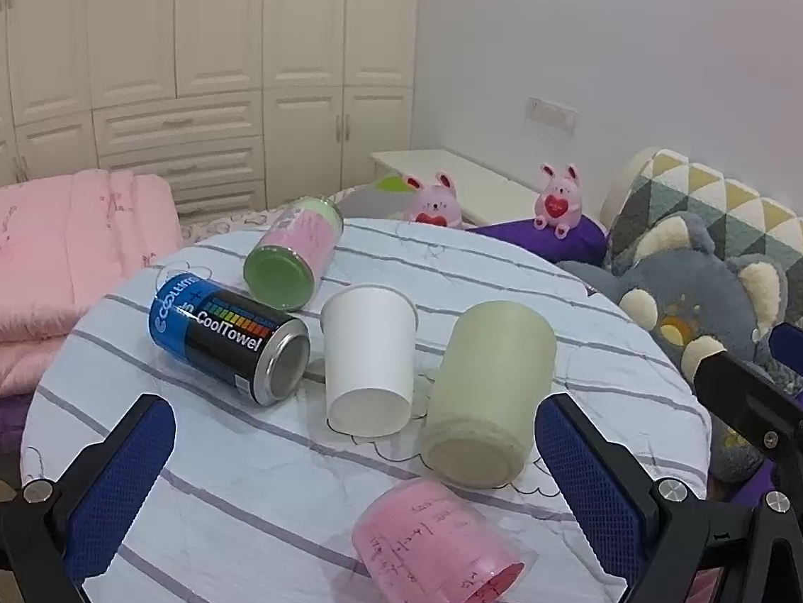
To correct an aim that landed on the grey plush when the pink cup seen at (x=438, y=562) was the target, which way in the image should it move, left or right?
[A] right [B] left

B

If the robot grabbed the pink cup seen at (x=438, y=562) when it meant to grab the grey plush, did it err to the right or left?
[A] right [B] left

B

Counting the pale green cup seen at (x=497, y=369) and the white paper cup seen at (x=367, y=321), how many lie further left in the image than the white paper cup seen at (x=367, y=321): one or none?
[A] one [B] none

B

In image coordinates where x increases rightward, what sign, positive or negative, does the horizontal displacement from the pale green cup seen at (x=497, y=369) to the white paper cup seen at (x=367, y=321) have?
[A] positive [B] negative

B

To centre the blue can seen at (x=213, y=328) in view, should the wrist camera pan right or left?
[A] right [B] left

B

